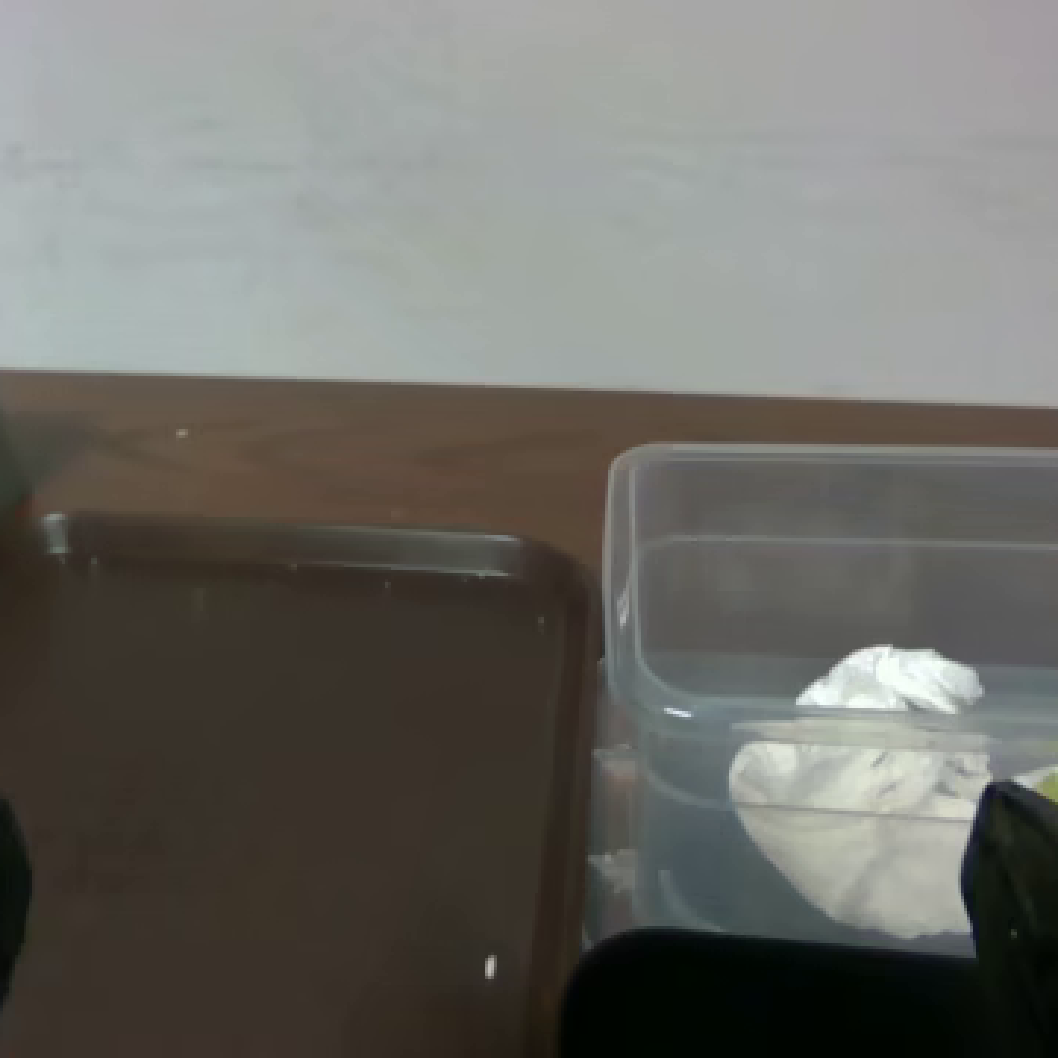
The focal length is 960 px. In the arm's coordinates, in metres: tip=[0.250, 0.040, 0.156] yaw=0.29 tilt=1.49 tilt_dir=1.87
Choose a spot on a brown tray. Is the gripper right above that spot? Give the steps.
Brown tray: at (265, 706)
Where the gripper would land: below the image
Error right in the image ≈ -0.089 m
Error up in the image ≈ 0.215 m
Image right, in the arm's axes = (cos(yaw), sin(yaw)) = (cos(0.29), sin(0.29)) = (0.958, 0.286)
Image up, in the arm's axes = (-sin(yaw), cos(yaw)) = (-0.286, 0.958)
Move = error right × image right + error up × image up = -0.089 × (0.958, 0.286) + 0.215 × (-0.286, 0.958) = (-0.147, 0.181) m
Goal = tip + move = (0.250, 0.040) + (-0.147, 0.181) = (0.103, 0.221) m
Length of the move = √((-0.147)² + 0.181²) = 0.233 m
Lined up (within 0.02 m)? 0.233 ≥ 0.02, so no
